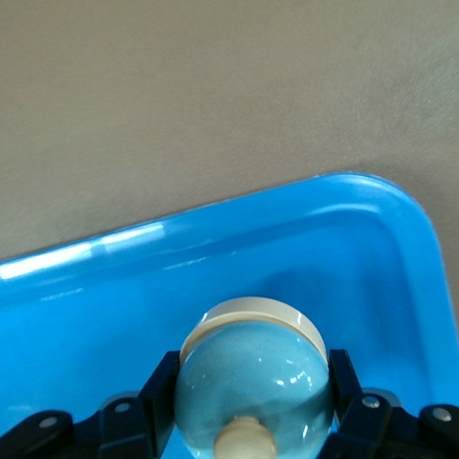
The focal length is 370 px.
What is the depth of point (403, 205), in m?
0.137
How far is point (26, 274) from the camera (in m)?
0.157
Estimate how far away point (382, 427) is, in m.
0.100
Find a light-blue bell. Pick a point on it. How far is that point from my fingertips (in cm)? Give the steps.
Where the fingertips would meet: at (256, 365), depth: about 16.4 cm
Light-blue bell: at (253, 373), depth: about 11.9 cm
Ahead = object depth - fingertip depth = 11.9 - 16.4 = -4.5 cm
Right of the fingertips: about 0.2 cm
Down from the fingertips: about -1.4 cm
Straight-line distance = sqrt(ahead^2 + right^2 + down^2) = sqrt((-4.5)^2 + 0.2^2 + (-1.4)^2) = 4.7 cm
